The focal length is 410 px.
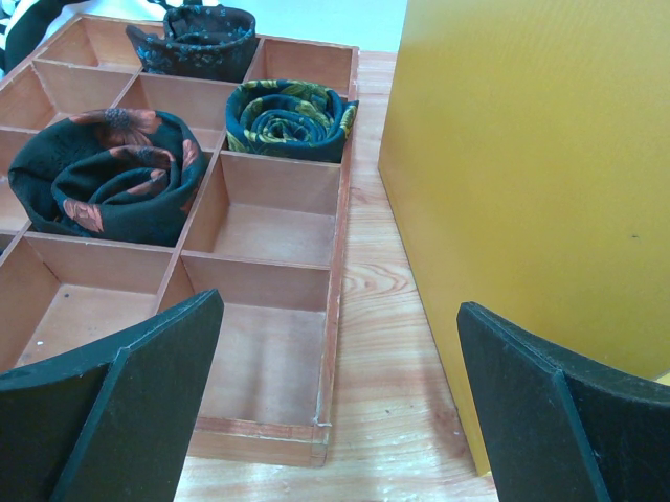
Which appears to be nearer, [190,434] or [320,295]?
[190,434]

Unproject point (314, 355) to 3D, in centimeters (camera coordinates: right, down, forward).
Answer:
(-1.5, 5.8, 23.6)

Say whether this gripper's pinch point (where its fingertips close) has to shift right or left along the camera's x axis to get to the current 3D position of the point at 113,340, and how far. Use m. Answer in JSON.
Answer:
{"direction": "left", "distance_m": 0.053}

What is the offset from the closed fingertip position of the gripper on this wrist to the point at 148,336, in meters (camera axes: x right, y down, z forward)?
(-0.046, 0.001, -0.051)

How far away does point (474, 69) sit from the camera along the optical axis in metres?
0.177

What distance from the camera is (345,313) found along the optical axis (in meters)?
0.256

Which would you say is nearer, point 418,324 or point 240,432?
point 240,432

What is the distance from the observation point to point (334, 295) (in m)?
0.211

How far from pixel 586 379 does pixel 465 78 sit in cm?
14.9

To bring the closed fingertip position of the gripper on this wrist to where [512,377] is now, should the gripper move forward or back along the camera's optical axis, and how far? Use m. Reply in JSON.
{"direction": "back", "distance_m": 0.046}

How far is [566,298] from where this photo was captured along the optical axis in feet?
0.427

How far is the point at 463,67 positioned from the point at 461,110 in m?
0.019

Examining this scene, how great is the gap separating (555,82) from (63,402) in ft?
0.499

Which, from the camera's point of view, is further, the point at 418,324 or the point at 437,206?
the point at 418,324

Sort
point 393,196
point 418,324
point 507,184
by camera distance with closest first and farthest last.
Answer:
point 507,184 → point 418,324 → point 393,196

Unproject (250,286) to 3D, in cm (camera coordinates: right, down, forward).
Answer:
(-5.3, 1.8, 23.7)

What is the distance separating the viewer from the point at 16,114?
1.005 feet

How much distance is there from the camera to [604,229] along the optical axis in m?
0.114

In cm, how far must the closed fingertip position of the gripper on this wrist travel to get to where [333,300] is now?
5.9

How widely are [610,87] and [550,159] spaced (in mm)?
29

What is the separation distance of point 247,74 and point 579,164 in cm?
28.8

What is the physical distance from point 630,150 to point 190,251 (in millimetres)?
196

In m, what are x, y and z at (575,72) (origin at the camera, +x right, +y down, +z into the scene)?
(0.070, -0.054, 0.121)

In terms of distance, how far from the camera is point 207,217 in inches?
10.11

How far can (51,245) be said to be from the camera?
221 mm

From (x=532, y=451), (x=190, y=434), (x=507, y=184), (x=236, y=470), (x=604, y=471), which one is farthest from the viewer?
(x=236, y=470)

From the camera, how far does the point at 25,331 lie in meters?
0.223
